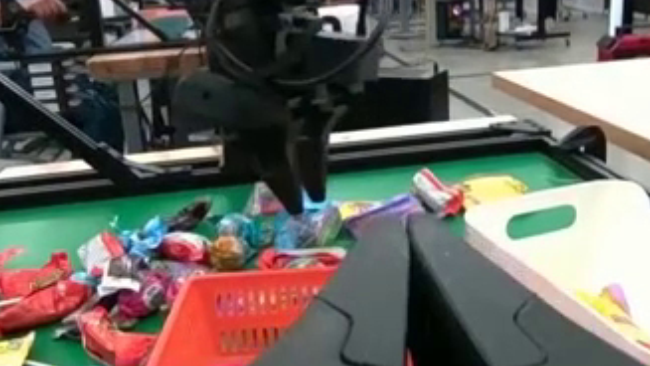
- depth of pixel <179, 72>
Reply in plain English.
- About 2011mm from the camera.
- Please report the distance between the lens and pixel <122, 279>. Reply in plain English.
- Looks like 483mm.
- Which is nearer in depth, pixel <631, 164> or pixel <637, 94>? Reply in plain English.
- Looks like pixel <631, 164>.
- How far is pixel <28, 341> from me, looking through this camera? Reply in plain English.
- Around 460mm.
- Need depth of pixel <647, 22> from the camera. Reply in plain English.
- Around 4260mm.
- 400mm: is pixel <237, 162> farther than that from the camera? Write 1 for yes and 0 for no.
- 1
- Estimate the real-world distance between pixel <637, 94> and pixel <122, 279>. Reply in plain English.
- About 781mm, straight-line.
